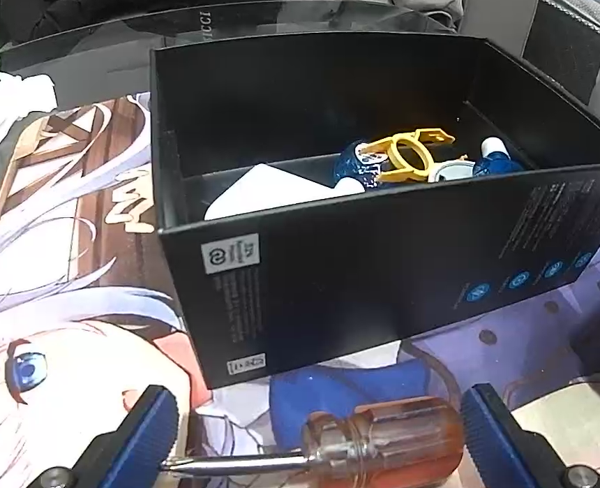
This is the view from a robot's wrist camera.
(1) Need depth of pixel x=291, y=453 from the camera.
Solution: 10.9 cm
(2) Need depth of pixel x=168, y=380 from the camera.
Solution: 14.0 cm
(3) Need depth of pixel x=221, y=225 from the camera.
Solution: 8.8 cm
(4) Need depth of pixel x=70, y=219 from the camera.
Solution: 19.5 cm
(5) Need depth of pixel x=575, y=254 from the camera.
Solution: 15.4 cm
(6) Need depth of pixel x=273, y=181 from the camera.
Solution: 17.1 cm
